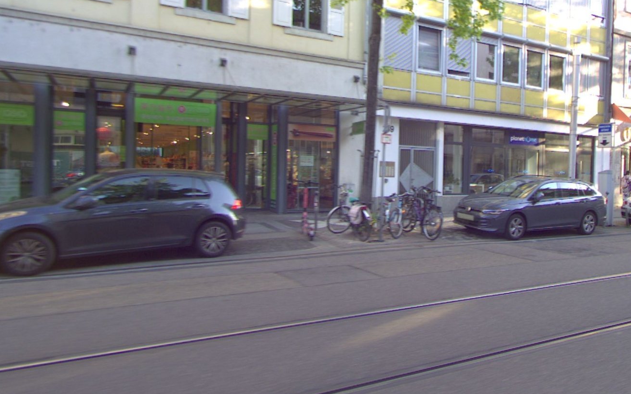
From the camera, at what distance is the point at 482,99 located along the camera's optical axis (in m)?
16.9

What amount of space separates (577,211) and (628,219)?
4410mm

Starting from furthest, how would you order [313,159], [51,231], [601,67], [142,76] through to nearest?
1. [601,67]
2. [313,159]
3. [142,76]
4. [51,231]

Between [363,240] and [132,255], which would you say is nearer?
[132,255]

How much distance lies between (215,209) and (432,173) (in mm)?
9916

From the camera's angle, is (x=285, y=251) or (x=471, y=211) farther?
(x=471, y=211)

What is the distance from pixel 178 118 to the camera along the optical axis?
13149mm

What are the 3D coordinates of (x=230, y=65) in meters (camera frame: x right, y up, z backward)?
(-2.28, 3.46, -13.18)

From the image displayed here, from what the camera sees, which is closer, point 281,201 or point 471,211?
point 471,211

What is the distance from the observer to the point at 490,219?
10.9 metres

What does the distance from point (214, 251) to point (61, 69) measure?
5064mm

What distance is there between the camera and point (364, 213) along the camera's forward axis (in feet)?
31.5

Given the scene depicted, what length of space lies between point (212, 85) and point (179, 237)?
14.6 ft

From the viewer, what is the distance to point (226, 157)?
15184mm

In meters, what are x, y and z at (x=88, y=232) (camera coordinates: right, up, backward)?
(-3.41, -0.50, -7.73)

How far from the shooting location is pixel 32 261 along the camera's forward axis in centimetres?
745

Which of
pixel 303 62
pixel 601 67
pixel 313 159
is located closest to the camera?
pixel 303 62

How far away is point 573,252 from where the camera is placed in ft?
27.5

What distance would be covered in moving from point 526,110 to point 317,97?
10.0m

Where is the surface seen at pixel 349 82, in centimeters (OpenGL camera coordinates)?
(106, 344, -1469)

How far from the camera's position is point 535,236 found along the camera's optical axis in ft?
36.2

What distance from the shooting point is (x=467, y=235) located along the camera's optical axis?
10.9 meters

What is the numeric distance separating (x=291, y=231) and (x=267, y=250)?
1814 millimetres
